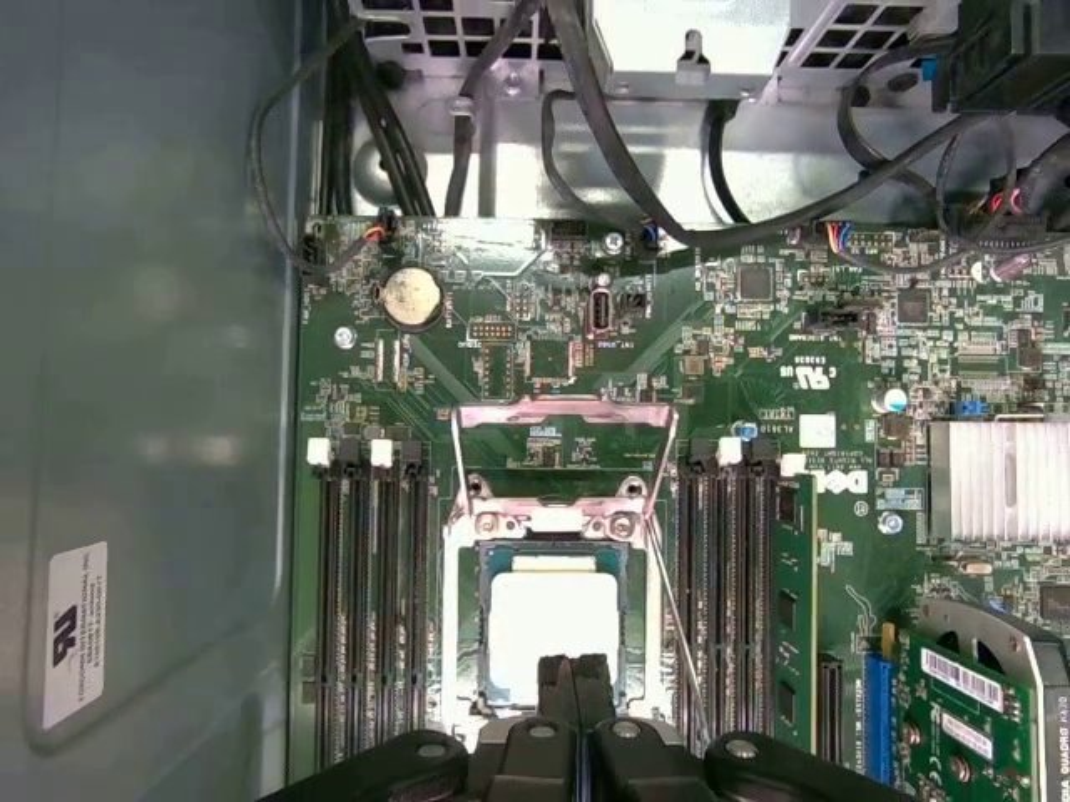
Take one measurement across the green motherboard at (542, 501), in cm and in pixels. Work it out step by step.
Real span ~ 22.9 cm
Endpoints: (295, 498), (930, 507)
Apparent span = sqrt((930 - 295)**2 + (507 - 498)**2) = 635 px
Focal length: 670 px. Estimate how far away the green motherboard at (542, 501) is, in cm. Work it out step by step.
Depth = focal length * real span / apparent span = 670 * 22.9 / 635 = 24.2 cm
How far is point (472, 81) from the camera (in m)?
0.25
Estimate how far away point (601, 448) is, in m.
0.24
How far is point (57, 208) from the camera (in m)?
0.12
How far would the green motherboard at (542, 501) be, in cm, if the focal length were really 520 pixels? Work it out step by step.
Depth = focal length * real span / apparent span = 520 * 22.9 / 635 = 18.8 cm
